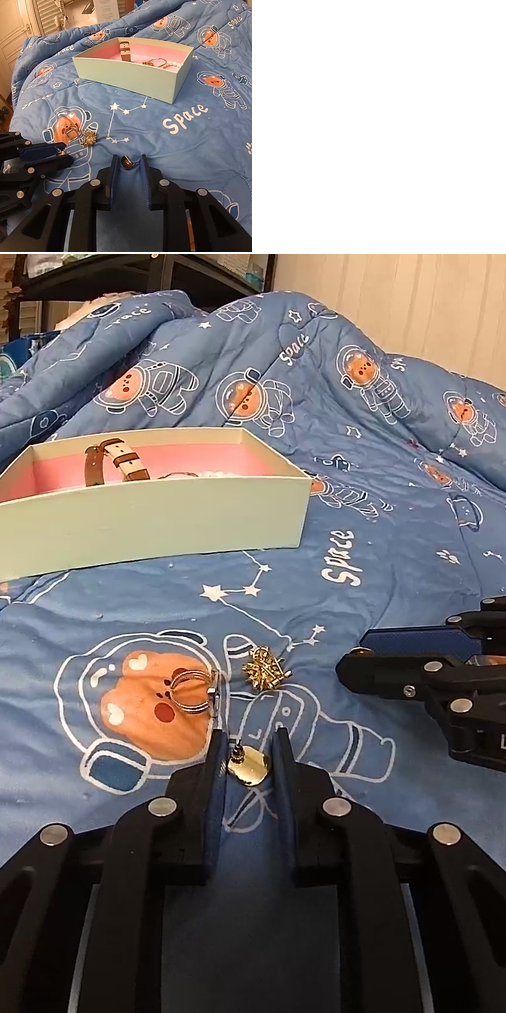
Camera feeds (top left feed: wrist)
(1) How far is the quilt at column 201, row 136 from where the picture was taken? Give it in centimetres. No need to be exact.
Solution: Depth: 13 centimetres.
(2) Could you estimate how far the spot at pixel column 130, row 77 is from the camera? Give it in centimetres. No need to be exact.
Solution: It's about 17 centimetres away.
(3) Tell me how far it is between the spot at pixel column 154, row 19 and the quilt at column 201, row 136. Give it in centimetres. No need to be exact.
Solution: ~40 centimetres
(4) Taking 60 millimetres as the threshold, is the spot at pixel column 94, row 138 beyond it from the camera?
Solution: yes
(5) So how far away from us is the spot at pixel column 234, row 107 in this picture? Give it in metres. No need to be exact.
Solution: Maybe 0.14 metres.
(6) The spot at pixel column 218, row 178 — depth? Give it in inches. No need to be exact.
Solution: The depth is 4 inches.
